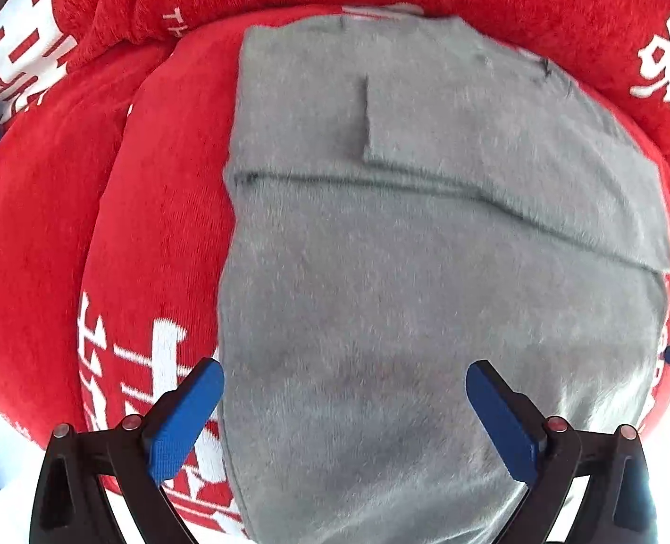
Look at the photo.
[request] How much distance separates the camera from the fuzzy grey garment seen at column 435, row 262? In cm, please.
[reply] 17.2
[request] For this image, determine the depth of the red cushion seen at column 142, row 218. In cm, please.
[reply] 18.3
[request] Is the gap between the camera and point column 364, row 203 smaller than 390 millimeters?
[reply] Yes
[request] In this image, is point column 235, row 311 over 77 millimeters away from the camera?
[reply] Yes
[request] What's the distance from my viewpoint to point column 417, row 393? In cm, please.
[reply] 16.5
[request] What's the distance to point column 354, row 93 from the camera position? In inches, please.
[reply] 6.8
